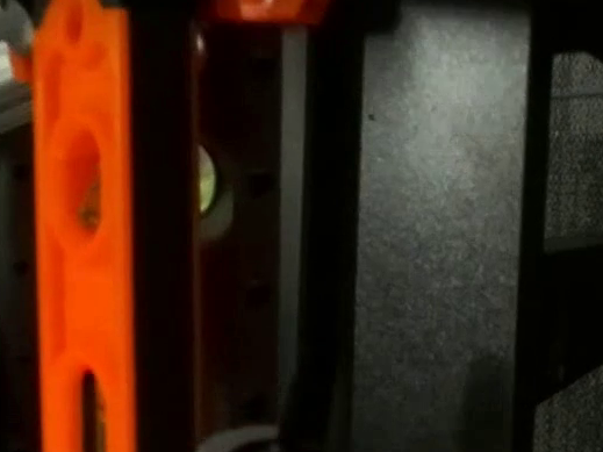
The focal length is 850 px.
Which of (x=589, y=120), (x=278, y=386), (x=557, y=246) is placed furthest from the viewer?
(x=589, y=120)

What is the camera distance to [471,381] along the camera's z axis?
176 mm

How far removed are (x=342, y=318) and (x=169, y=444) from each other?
46 mm

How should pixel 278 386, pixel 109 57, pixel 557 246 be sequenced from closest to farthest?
pixel 109 57 < pixel 278 386 < pixel 557 246

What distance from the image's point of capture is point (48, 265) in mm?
196

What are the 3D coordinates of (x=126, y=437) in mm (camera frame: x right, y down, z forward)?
(-35, 42, 175)

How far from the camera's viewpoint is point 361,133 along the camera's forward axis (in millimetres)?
188

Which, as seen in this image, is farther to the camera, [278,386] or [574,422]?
[574,422]

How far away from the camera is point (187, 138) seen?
17.7cm

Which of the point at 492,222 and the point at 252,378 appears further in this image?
the point at 252,378

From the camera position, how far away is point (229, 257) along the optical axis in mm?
194

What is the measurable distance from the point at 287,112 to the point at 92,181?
1.75 inches

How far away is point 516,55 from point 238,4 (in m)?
0.06

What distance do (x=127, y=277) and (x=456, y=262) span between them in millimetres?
66

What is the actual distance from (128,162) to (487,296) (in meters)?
0.08

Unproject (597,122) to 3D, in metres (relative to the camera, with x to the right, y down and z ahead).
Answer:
(0.306, -0.107, 0.854)

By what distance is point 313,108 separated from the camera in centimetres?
18.3

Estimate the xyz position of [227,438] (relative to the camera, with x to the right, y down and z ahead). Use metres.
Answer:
(-0.016, 0.048, 0.193)

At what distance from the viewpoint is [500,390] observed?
173mm

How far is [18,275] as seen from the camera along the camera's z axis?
236mm

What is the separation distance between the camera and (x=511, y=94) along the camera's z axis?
0.17 m

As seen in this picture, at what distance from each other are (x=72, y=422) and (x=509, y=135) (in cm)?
11.4
